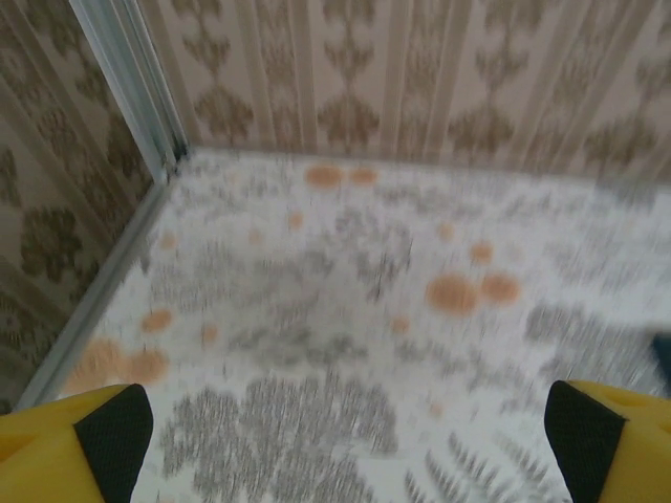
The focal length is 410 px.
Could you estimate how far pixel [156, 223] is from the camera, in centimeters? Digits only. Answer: 38.9
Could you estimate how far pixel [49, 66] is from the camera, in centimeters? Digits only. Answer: 33.0
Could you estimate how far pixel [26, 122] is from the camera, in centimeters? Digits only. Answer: 31.3
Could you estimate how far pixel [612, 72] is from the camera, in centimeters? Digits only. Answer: 36.4
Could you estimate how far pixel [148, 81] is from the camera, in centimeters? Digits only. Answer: 41.5
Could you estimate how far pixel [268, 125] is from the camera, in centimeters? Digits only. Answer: 46.2
